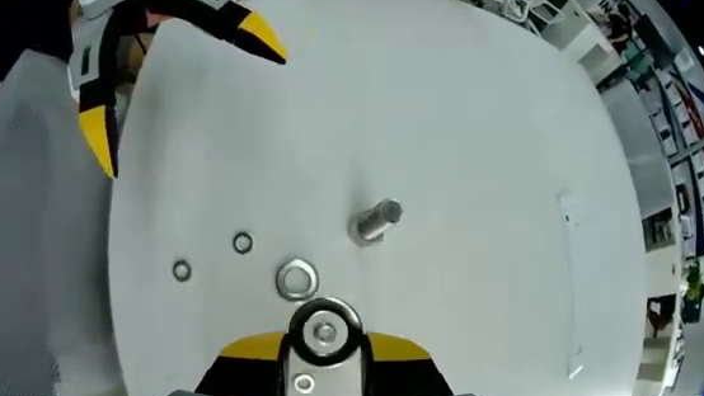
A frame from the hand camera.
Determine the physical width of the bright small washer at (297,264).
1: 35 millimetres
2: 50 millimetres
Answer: 1
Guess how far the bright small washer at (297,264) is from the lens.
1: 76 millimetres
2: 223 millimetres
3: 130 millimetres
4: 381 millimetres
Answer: 2
